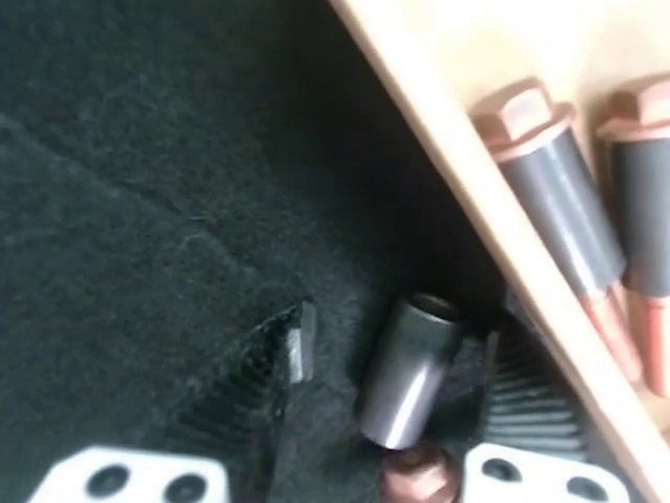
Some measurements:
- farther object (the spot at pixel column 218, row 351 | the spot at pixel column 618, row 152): the spot at pixel column 218, row 351
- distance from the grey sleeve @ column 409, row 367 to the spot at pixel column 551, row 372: 3.1 cm
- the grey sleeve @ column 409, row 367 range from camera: 11.1 cm
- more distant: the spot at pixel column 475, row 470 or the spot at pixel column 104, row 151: the spot at pixel column 104, row 151
